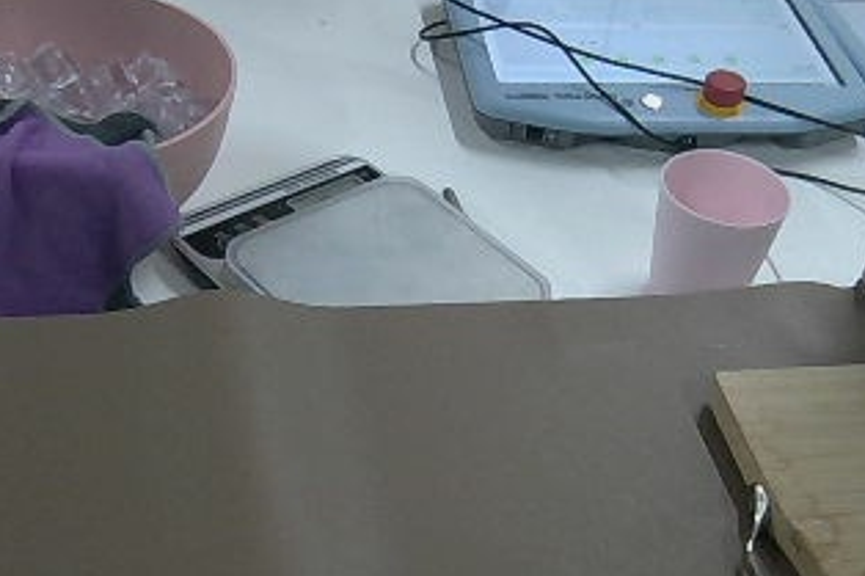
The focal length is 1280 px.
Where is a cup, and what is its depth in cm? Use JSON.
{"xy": [723, 199], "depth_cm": 76.4}
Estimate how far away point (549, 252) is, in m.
0.808
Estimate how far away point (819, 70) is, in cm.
95.8
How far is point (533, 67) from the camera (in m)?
0.924
